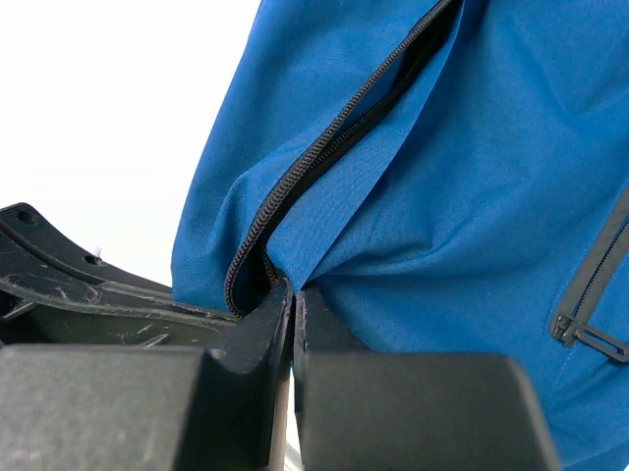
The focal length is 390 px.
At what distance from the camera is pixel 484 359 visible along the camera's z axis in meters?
0.031

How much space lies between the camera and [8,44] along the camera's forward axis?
0.505 meters

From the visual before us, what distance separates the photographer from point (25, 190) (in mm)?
596

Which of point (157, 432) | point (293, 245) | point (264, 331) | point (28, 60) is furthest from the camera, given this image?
point (28, 60)

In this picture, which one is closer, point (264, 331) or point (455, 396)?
point (455, 396)

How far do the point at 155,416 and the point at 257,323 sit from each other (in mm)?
65

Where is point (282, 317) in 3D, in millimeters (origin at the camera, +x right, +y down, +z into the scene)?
(-8, 19, 97)

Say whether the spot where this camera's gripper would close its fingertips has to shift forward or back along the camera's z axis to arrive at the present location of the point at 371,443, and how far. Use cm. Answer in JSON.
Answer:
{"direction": "back", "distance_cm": 12.0}

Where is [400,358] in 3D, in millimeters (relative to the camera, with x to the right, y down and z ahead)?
(7, 9, 30)

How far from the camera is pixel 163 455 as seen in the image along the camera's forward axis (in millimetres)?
28

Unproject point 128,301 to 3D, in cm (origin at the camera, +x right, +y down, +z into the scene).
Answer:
(-8.6, 2.7, 17.4)

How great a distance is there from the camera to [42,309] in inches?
6.46

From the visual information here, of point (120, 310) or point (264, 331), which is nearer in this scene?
point (264, 331)

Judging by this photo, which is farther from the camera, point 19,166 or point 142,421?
point 19,166

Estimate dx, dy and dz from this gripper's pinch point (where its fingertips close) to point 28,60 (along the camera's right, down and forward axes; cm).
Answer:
(-39.5, -27.8, 37.3)

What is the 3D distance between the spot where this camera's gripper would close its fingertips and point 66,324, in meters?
0.107

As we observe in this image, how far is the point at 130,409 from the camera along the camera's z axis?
28 millimetres

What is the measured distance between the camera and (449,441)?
0.026 meters

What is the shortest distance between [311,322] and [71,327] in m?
0.132

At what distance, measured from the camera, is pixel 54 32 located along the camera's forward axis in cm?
51.5

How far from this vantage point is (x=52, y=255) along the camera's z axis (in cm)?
17.8

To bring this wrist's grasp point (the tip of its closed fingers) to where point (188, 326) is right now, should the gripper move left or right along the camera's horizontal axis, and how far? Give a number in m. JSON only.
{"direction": "left", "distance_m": 0.050}

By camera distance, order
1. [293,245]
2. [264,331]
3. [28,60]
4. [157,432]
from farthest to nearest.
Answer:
[28,60]
[293,245]
[264,331]
[157,432]

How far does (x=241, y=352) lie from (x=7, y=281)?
0.133 metres

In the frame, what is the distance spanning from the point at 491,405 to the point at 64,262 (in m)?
0.200
